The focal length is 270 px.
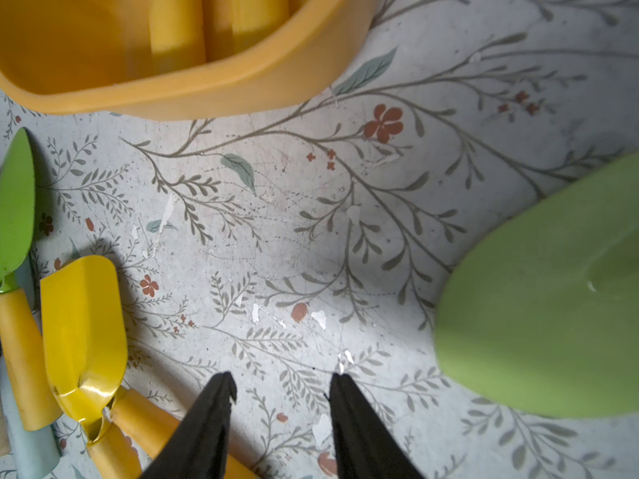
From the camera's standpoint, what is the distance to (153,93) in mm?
73

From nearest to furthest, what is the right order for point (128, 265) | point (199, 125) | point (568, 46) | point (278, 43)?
point (278, 43)
point (568, 46)
point (199, 125)
point (128, 265)

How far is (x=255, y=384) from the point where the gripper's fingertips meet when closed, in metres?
0.073

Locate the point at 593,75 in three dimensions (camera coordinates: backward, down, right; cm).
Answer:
(-11.0, -5.5, 9.7)

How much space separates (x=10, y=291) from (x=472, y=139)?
29.1 cm

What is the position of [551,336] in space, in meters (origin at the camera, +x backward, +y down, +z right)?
(-0.118, 0.035, 0.088)

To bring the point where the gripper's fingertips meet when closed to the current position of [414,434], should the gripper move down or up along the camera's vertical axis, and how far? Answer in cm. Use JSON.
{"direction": "down", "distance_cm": 4.0}

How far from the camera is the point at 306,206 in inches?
5.39

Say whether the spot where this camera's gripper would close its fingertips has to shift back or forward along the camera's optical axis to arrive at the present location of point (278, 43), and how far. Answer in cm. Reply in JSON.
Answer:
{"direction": "back", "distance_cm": 3.2}

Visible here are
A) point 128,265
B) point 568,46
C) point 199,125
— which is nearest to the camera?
point 568,46

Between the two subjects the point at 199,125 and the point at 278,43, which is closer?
the point at 278,43

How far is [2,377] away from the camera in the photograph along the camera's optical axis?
0.185 meters

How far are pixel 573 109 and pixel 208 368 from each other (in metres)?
0.208

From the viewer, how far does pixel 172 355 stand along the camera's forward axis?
0.167m

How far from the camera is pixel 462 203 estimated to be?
12.3cm

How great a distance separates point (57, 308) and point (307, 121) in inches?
7.41

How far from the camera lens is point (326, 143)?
0.131 m

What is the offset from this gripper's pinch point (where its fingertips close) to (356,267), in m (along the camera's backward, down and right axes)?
(-0.040, -0.036, 0.030)

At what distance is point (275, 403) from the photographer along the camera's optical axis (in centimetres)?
15.5

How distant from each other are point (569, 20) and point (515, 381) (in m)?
0.128

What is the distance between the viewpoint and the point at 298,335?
14.6cm

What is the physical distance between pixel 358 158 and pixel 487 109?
0.052 meters

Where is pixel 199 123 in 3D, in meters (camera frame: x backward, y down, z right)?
(-0.144, -0.062, -0.069)

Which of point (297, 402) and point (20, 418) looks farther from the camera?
point (20, 418)

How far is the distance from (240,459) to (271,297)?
0.103 m

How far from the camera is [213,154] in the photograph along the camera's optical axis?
14.4 centimetres
